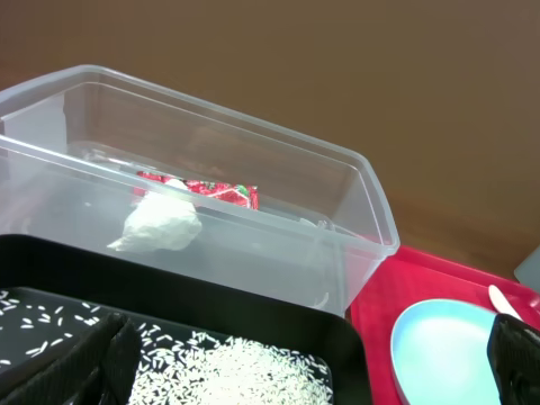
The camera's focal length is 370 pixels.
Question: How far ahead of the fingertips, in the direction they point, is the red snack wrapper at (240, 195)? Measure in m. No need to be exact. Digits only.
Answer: 0.31

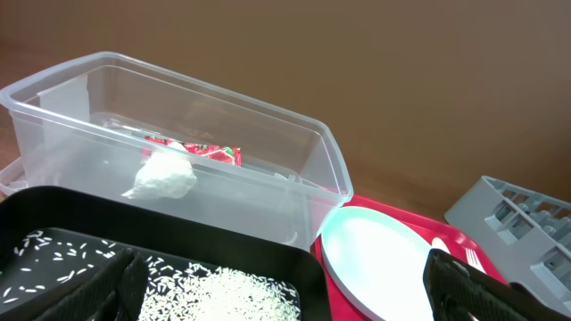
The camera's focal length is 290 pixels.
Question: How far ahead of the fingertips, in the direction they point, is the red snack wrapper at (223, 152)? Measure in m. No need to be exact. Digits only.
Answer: 0.32

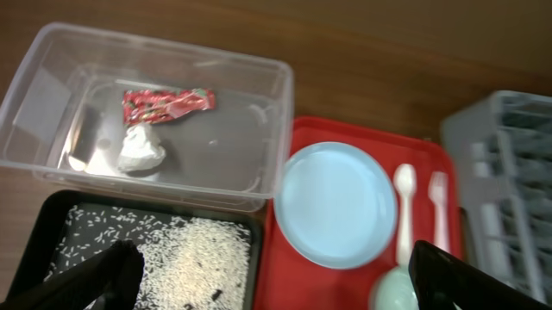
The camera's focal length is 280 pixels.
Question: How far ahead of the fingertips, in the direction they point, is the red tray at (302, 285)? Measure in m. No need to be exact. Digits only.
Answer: 0.20

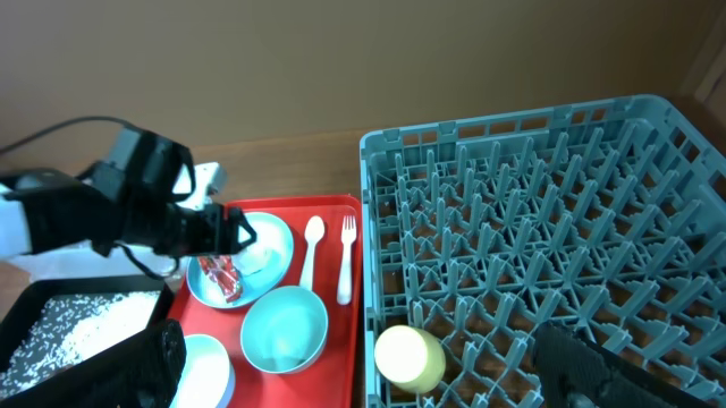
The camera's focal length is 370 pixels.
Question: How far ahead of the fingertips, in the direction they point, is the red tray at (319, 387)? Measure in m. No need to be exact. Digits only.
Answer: 0.26

